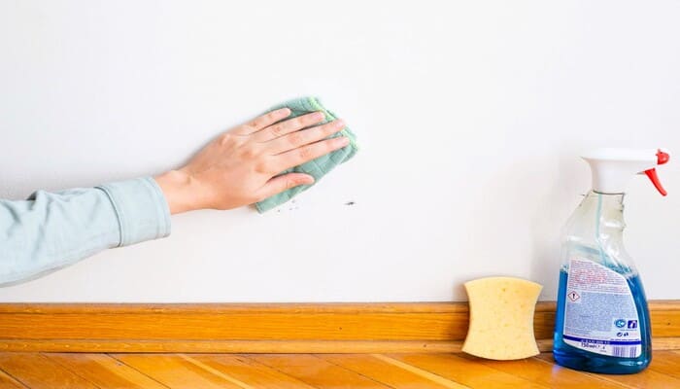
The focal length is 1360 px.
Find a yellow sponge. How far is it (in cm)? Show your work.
Position in the image: (501, 318)
Opposite edges: (498, 359), (504, 277)
Size in the image = √((504 − 498)² + (359 − 277)²) = 82 px
Physical size ≈ 10.1 cm
Depth = focal length × physical size / size in the image = 1360 × 10.1 / 82 = 167.5 cm
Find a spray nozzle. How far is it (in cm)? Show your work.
Position in the image: (624, 167)
Opposite edges: (592, 170), (667, 160)
Size in the image = √((667 − 592)² + (170 − 160)²) = 76 px
Physical size ≈ 9.0 cm
Depth = focal length × physical size / size in the image = 1360 × 9.0 / 76 = 161.1 cm
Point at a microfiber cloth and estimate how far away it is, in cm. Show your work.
Position in the image: (312, 164)
Opposite edges: (263, 212), (329, 111)
Size in the image = √((329 − 263)² + (212 − 111)²) = 121 px
Physical size ≈ 14.6 cm
Depth = focal length × physical size / size in the image = 1360 × 14.6 / 121 = 164.1 cm
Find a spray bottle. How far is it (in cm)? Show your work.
Position in the image: (603, 273)
Opposite edges: (595, 371), (615, 149)
Size in the image = √((615 − 595)² + (371 − 149)²) = 223 px
Physical size ≈ 26.4 cm
Depth = focal length × physical size / size in the image = 1360 × 26.4 / 223 = 161.0 cm
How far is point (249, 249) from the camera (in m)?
1.682
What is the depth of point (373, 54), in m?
1.643
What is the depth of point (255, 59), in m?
1.638
